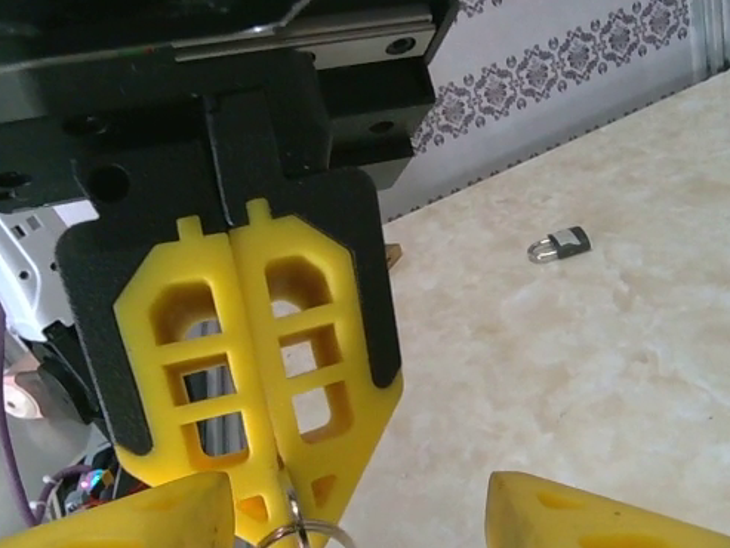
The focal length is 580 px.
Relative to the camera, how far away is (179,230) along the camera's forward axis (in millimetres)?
91

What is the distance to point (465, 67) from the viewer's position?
732mm

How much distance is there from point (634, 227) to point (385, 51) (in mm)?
455

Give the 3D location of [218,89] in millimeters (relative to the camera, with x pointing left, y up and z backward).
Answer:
(23, 29, -93)

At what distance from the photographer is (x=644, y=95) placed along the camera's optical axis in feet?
2.628

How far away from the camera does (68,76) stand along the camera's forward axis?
87 mm

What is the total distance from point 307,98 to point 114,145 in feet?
0.110

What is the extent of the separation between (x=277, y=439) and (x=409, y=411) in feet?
1.062

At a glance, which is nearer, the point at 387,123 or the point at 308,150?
the point at 308,150

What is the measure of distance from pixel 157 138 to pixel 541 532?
0.274 ft

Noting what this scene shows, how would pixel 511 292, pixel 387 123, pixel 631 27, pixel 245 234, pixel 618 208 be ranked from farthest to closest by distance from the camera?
pixel 631 27, pixel 618 208, pixel 511 292, pixel 387 123, pixel 245 234

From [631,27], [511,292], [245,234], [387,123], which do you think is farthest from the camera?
[631,27]

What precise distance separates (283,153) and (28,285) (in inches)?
12.94

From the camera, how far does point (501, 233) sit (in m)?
0.581

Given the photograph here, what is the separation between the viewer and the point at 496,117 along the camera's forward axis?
30.17 inches

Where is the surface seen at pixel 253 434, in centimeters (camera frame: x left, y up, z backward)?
(1.9, -2.7, -9.9)

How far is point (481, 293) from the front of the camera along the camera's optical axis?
19.82 inches

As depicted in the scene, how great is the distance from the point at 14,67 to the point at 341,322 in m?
0.063

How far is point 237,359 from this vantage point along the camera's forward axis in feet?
0.315

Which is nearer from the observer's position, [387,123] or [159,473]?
[159,473]

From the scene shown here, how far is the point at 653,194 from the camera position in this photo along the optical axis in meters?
0.541

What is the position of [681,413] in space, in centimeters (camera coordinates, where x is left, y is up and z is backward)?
(-18.1, -8.0, -33.2)
